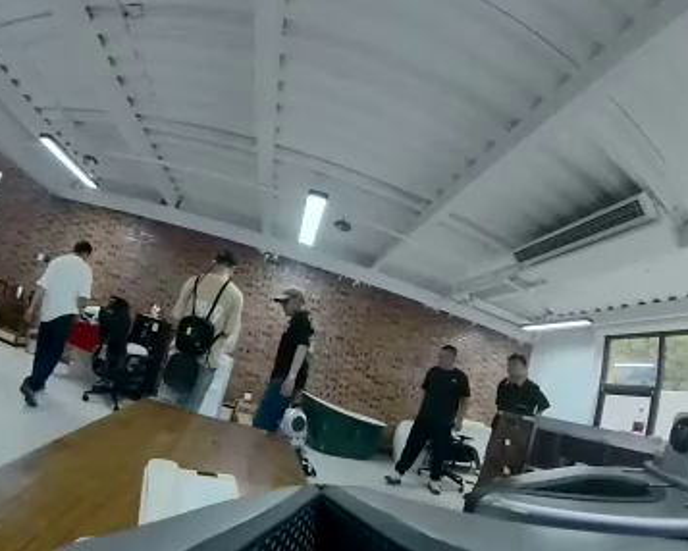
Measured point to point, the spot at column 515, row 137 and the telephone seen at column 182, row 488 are 7.5 feet apart.
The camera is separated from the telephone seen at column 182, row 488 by 1.0 feet.
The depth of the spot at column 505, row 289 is 11.7 feet.
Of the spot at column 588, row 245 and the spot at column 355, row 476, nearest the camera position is the spot at column 588, row 245.
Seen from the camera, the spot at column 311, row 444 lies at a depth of 9.6 feet.
